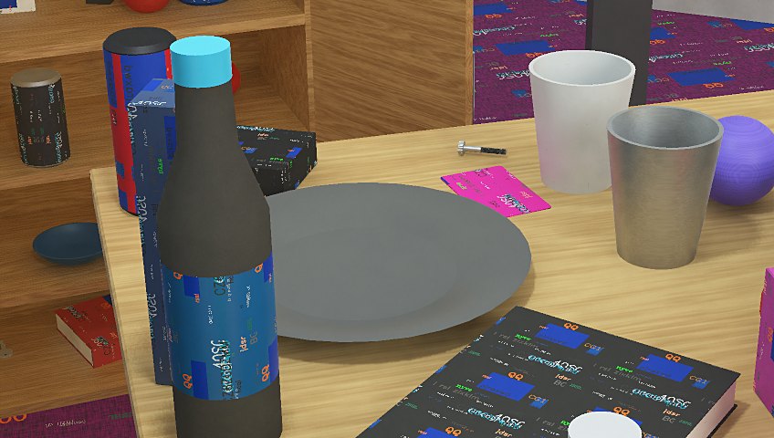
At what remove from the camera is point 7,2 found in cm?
198.8

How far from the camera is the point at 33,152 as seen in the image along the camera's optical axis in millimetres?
1940

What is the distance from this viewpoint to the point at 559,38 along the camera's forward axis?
350.8 centimetres

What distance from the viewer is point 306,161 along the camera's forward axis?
1.14 meters

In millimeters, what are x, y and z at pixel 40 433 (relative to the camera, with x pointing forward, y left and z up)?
(2031, 483, -299)

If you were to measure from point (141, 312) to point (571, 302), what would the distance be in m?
0.28

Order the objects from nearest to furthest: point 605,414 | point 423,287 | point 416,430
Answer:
point 605,414, point 416,430, point 423,287

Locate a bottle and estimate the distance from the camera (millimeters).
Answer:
(216, 261), 751 millimeters

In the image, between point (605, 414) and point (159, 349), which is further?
point (159, 349)

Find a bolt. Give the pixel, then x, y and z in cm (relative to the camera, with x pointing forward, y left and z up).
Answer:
(477,149), at (117.4, -7.3, 5.6)

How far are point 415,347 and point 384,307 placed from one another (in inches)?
1.92

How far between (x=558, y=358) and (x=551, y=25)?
282.2 centimetres

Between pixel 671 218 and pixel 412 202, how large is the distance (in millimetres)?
197

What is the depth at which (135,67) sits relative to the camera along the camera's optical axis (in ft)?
3.38

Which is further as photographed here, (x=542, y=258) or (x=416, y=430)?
(x=542, y=258)

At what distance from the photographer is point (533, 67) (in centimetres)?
110.3

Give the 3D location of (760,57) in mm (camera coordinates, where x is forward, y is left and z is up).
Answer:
(3366, -863, 374)

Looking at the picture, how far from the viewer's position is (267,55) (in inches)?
86.94

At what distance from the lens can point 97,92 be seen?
2.19 m
